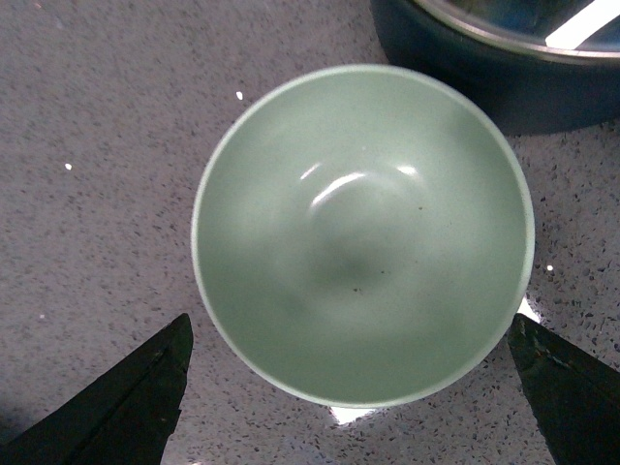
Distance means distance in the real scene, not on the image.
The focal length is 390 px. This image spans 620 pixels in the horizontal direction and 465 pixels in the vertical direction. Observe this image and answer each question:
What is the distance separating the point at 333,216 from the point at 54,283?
179 mm

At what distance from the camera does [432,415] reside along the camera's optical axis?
185 mm

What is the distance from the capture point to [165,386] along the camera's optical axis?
85mm

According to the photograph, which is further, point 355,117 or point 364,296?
point 364,296

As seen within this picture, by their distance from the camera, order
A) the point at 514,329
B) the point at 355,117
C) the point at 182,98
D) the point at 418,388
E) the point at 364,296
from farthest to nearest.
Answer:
the point at 182,98, the point at 364,296, the point at 355,117, the point at 418,388, the point at 514,329

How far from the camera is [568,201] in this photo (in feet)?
0.580

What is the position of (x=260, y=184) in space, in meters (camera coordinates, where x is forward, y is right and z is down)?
(0.181, -0.024, -0.025)

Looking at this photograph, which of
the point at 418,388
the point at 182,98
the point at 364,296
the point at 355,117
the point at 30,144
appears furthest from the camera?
the point at 30,144

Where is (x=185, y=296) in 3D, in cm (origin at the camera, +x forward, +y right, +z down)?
(21.6, -7.0, 3.3)

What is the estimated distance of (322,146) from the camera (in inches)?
7.23

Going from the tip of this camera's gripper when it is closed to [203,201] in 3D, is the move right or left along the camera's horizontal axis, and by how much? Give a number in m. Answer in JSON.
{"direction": "left", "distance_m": 0.051}

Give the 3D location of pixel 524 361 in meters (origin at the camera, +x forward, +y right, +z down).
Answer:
(0.094, 0.052, 0.031)

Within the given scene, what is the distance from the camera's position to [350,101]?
161 millimetres

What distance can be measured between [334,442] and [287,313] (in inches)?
2.84

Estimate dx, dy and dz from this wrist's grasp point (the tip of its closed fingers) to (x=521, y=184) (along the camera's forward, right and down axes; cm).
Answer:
(2.9, 6.4, -4.0)

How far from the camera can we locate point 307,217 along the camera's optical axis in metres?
0.197

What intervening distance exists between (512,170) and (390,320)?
8.8cm

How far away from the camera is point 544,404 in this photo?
87 millimetres

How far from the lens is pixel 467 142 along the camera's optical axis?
15.0 cm

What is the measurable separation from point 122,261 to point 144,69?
0.117 meters

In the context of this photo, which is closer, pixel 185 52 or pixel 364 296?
pixel 364 296

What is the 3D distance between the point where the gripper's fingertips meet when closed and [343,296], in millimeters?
93

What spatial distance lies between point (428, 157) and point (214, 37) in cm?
14.5

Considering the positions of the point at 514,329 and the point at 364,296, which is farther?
the point at 364,296

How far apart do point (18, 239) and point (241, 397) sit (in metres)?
0.177

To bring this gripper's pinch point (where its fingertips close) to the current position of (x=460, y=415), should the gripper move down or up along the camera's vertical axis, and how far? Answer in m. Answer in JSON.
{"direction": "down", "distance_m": 0.062}

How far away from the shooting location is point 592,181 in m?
0.175
